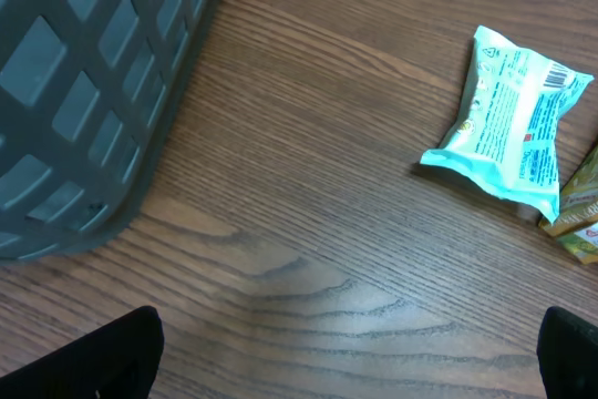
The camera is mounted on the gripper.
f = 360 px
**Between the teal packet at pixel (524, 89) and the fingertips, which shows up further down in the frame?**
The fingertips

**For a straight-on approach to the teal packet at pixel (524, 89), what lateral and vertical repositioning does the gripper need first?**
Right by 12 cm / up by 3 cm

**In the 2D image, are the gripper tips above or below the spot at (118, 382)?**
Above

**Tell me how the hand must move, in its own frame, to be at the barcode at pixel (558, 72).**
Right by 14 cm / up by 4 cm / forward by 18 cm

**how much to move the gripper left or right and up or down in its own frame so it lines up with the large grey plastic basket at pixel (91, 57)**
Left by 9 cm / up by 6 cm

